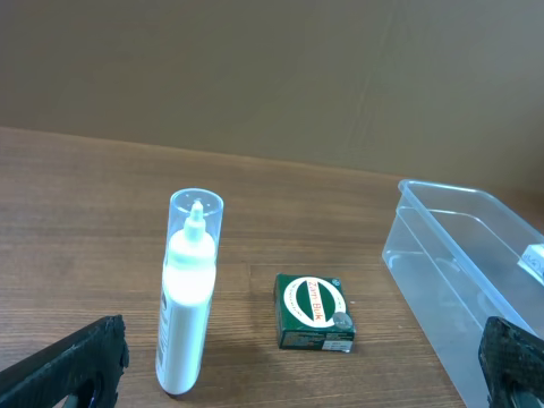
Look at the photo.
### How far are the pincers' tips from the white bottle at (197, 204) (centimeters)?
12.9 centimeters

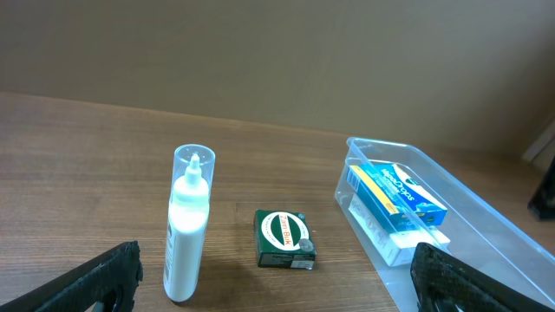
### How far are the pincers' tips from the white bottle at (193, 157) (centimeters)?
12.9 centimeters

